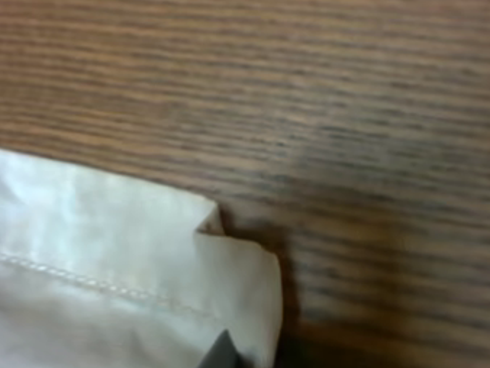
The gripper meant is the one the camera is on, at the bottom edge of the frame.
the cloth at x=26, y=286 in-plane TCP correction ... left: 0.056 meters and up: 0.002 meters
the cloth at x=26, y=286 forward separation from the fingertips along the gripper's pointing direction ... 0.021 meters
